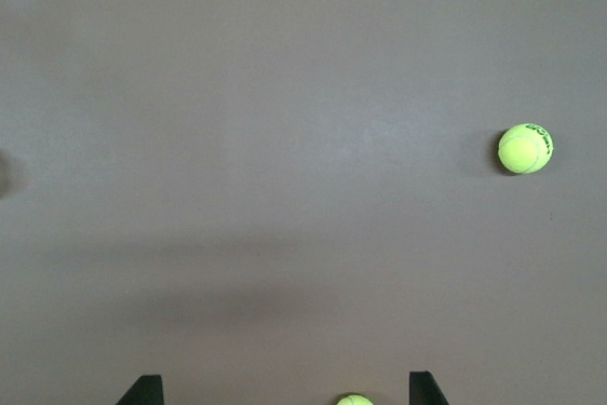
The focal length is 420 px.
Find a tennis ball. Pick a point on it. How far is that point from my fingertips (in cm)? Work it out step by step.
Where the fingertips would meet: at (287, 379), depth ~ 16.4 cm
Tennis ball: at (526, 147), depth ~ 54.3 cm
Forward = object depth - fingertip depth = 54.3 - 16.4 = 37.9 cm
Right of the fingertips ~ 28.8 cm
Down from the fingertips ~ -16.4 cm
Straight-line distance = sqrt(forward**2 + right**2 + down**2) = sqrt(37.9**2 + 28.8**2 + (-16.4)**2) = 50.3 cm
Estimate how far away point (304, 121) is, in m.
0.588
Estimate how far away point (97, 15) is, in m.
0.571
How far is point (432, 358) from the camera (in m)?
0.630
